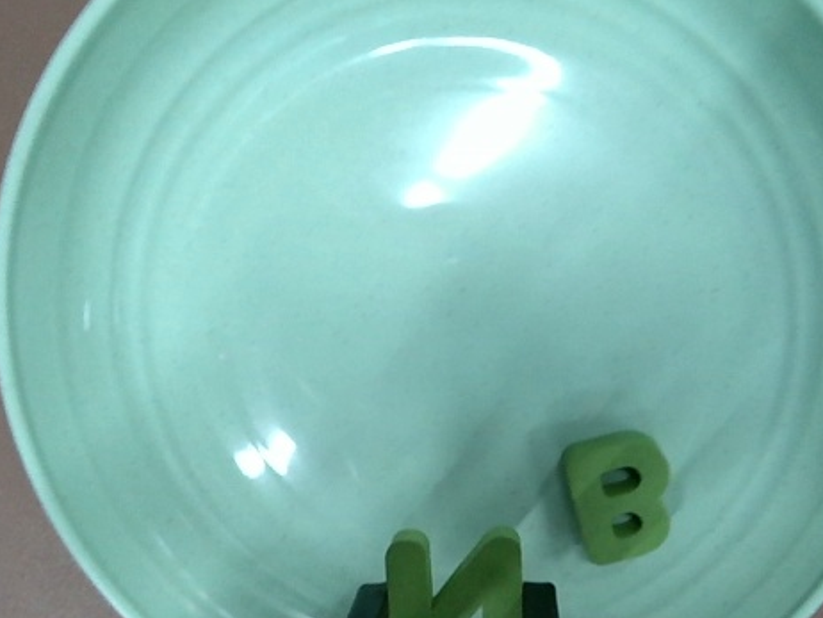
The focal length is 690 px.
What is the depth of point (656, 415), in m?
0.171
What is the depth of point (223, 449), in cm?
17.1
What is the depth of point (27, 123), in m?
0.133
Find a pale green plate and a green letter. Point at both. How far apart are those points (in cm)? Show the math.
Pale green plate: pixel (376, 223), depth: about 16.2 cm
Green letter: pixel (483, 585), depth: about 14.6 cm
Gap across the image: about 8.4 cm
Depth gap = 16.2 - 14.6 = 1.6 cm
Total distance = sqrt(gap across the image^2 + depth gap^2) = sqrt(8.4^2 + 1.6^2) = 8.6 cm
